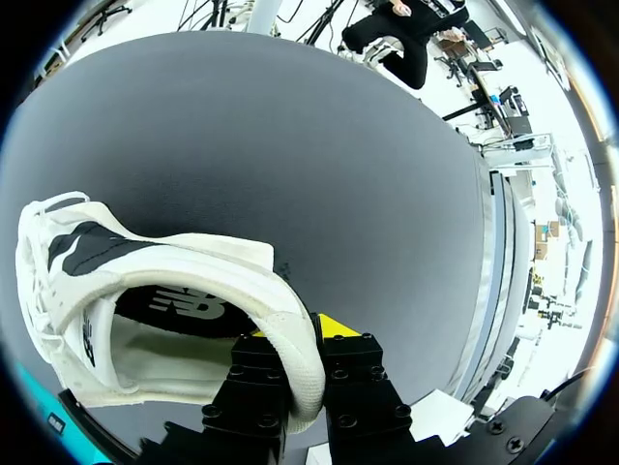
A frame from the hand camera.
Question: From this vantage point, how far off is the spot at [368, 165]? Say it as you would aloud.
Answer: Two hundred fifty-one millimetres.

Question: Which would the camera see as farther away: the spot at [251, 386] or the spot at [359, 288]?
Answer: The spot at [359, 288].

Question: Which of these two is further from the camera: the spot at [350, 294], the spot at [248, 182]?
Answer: The spot at [350, 294].

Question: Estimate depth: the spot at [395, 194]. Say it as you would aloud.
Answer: Two hundred sixty-eight millimetres.

